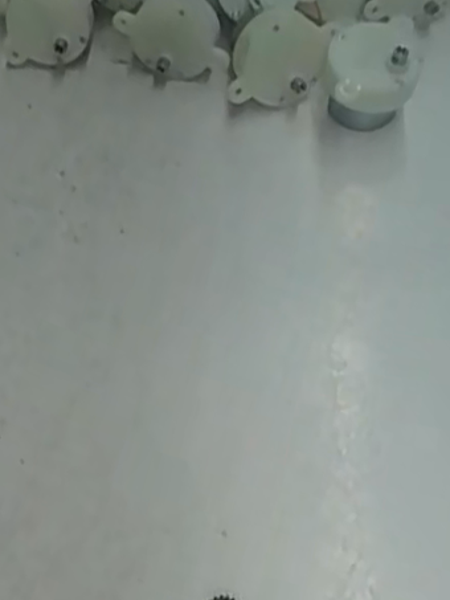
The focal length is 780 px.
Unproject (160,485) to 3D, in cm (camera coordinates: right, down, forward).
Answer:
(-1.8, 5.2, 22.0)

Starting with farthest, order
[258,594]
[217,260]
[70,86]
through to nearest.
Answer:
1. [70,86]
2. [217,260]
3. [258,594]

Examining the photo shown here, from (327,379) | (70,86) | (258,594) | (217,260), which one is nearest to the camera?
(258,594)

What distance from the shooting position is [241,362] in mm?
237

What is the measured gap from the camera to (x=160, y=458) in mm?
223

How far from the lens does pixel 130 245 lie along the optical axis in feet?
0.857

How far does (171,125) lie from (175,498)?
0.463ft

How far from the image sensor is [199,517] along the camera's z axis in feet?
0.704

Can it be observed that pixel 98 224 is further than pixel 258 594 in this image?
Yes

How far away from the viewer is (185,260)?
258 millimetres

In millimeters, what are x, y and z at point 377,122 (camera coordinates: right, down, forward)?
(53, -62, 277)

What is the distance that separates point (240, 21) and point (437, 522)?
18.7 cm

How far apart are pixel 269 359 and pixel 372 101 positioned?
97 millimetres

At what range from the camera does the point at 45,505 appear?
0.215 m

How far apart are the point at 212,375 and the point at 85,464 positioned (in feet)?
0.150

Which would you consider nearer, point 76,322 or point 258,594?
point 258,594

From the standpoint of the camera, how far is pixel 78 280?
25.4 cm

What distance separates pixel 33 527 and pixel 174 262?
3.73 inches

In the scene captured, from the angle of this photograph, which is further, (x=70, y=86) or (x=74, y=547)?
(x=70, y=86)

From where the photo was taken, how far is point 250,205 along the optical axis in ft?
0.883

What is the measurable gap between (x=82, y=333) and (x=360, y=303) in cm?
8.8

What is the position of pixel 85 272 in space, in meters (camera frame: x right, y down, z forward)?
(-0.047, -0.009, 0.256)

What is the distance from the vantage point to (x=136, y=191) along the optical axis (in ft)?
0.891
